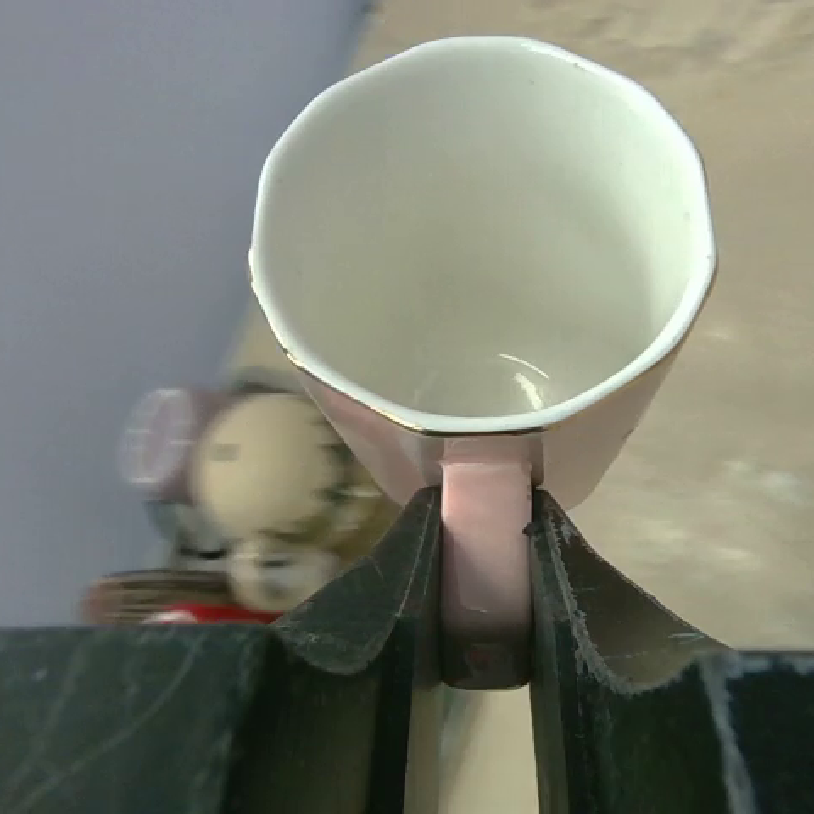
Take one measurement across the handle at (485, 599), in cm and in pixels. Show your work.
Physical span ≈ 3.6 cm
Edges: (485, 687), (487, 462)
Apparent span = √((487 − 485)² + (687 − 462)²) = 225 px
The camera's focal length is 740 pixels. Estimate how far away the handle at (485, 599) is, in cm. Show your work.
Distance = focal length × physical span ÷ apparent span = 740 × 3.6 ÷ 225 = 11.8 cm
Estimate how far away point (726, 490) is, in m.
0.34
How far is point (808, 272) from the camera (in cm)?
34.7
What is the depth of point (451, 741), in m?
0.40
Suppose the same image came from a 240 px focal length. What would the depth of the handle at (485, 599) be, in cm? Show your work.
Distance = focal length × physical span ÷ apparent span = 240 × 3.6 ÷ 225 = 3.8 cm
